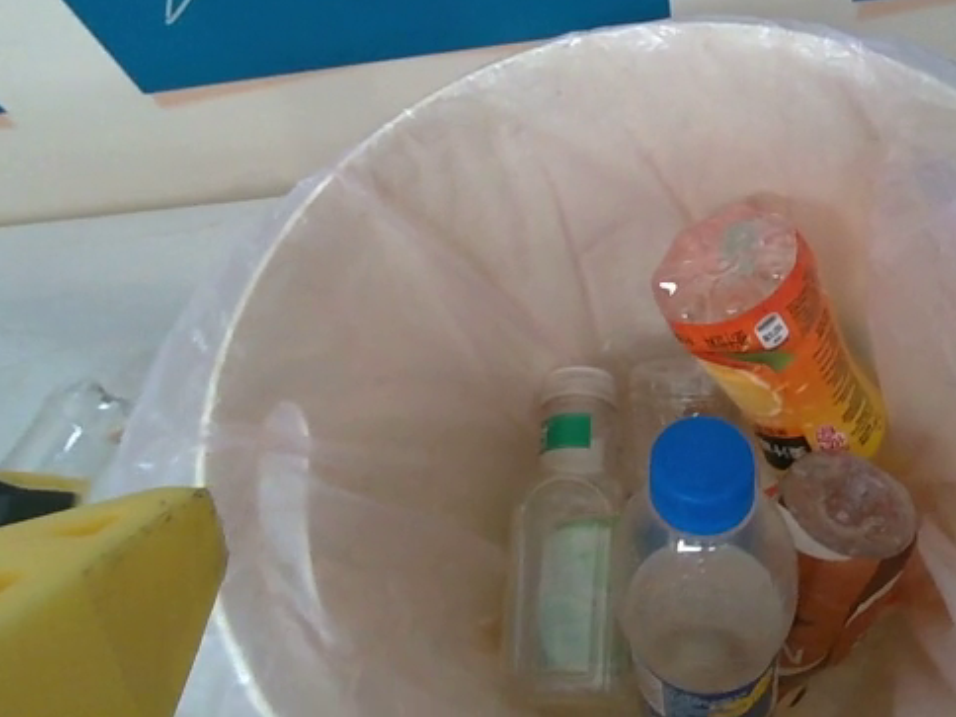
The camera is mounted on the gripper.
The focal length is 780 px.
Suppose the photo fades out column by column, beginning on the left. Is the orange-labelled bottle at (775, 340) gone before the middle of the picture?
=> No.
If a pan meant to centre the orange-labelled bottle at (775, 340) went the right way but far too far, which edge of the view would the orange-labelled bottle at (775, 340) drift toward, left or right?
=> Left.
